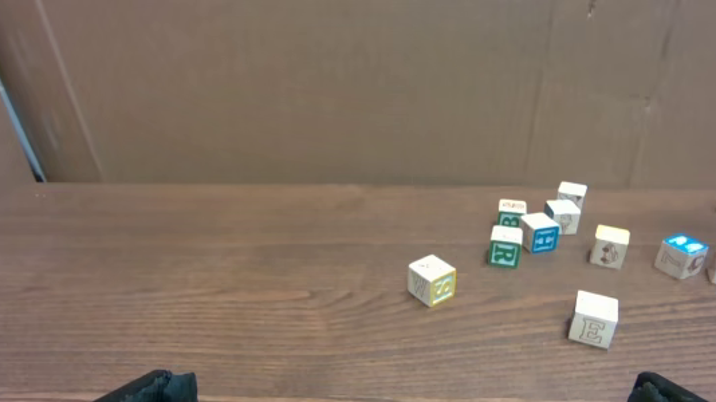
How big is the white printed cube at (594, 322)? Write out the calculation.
Real size ~ 3.9 cm
Endpoints: (589, 343), (601, 295)
Size in the image = sqrt((601 - 589)**2 + (343 - 295)**2) = 49 px
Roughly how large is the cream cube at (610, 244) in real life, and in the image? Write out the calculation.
Real size ~ 3.9 cm
Endpoints: (605, 266), (614, 228)
Size in the image = sqrt((614 - 605)**2 + (266 - 228)**2) = 39 px
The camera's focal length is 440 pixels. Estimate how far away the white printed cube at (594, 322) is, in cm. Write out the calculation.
Depth = focal length * real size / size in the image = 440 * 3.9 / 49 = 35.0 cm
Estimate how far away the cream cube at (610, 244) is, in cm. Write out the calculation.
Depth = focal length * real size / size in the image = 440 * 3.9 / 39 = 44.0 cm
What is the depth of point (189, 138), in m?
0.648
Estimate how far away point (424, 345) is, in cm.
34.6
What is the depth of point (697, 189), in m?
0.610
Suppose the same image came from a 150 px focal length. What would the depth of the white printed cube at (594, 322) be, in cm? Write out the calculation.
Depth = focal length * real size / size in the image = 150 * 3.9 / 49 = 11.9 cm
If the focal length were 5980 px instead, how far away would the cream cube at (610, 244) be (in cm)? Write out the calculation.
Depth = focal length * real size / size in the image = 5980 * 3.9 / 39 = 598.0 cm
